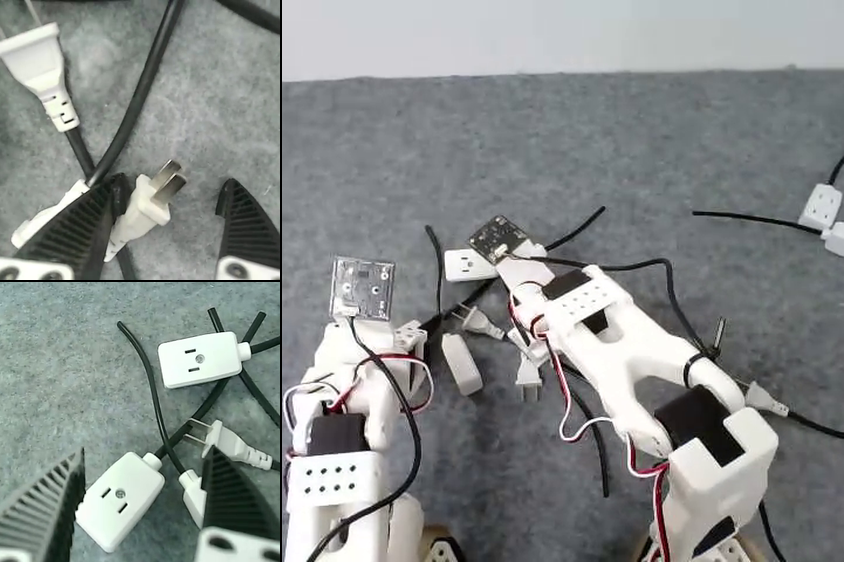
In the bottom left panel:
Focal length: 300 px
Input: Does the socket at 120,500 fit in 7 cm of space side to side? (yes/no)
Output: Yes
